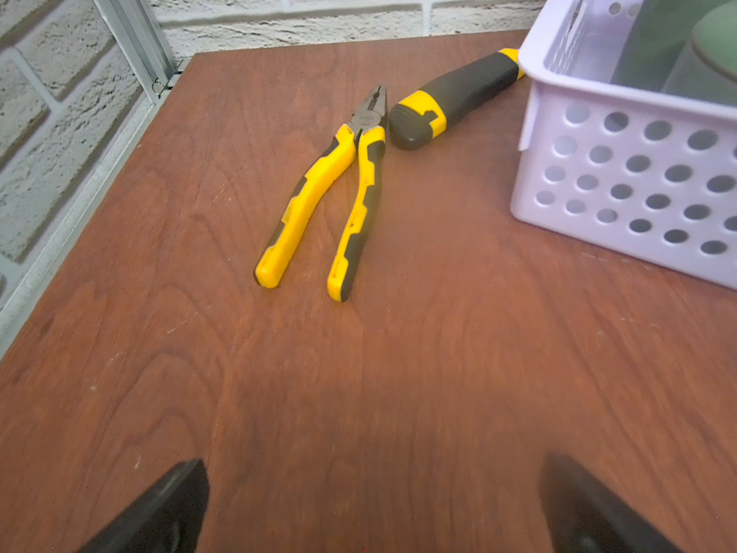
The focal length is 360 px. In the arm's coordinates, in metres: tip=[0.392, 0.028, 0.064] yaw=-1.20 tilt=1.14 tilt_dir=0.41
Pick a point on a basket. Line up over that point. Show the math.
Basket: at (722, 192)
Spot straight below the gripper: (391, 499)
Error right in the picture ≈ 0.140 m
Error up in the picture ≈ 0.089 m
Picture right, in the arm's axes = (cos(yaw), sin(yaw)) = (cos(-1.20), sin(-1.20)) = (0.362, -0.932)
Picture up, in the arm's axes = (-sin(yaw), cos(yaw)) = (0.932, 0.362)
Move = error right × picture right + error up × picture up = 0.140 × (0.362, -0.932) + 0.089 × (0.932, 0.362) = (0.134, -0.098) m
Goal = tip + move = (0.392, 0.028) + (0.134, -0.098) = (0.526, -0.070) m
Distance to move = √(0.134² + (-0.098)²) = 0.166 m
Lined up already (within 0.02 m)? 0.166 ≥ 0.02, so no
